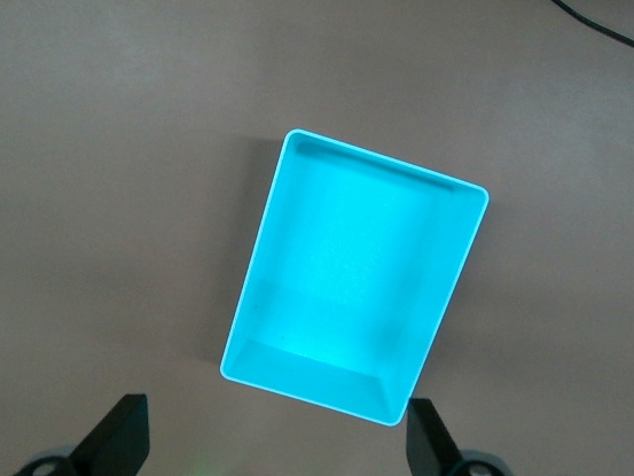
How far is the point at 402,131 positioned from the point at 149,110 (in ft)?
1.10

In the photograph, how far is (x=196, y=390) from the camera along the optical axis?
67.1 cm

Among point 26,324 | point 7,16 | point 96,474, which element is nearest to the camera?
point 96,474

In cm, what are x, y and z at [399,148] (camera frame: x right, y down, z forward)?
(10.9, -11.8, 59.0)

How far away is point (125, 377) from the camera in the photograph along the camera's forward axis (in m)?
0.67

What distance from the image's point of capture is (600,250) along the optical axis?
2.017ft

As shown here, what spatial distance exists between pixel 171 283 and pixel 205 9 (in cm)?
36.9

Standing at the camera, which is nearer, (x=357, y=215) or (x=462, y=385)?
(x=357, y=215)

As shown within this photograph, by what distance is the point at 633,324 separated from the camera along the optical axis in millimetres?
637

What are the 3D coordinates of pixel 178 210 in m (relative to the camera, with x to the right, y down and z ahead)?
(-0.192, -0.038, 0.612)

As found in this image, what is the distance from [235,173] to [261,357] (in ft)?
0.84

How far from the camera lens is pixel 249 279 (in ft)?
1.72

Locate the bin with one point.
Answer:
(383, 165)

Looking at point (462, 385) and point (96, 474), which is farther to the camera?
point (462, 385)

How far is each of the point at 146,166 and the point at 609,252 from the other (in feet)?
2.13

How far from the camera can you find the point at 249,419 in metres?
0.68

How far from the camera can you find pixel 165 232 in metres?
0.62

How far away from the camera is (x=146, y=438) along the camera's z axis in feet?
0.49
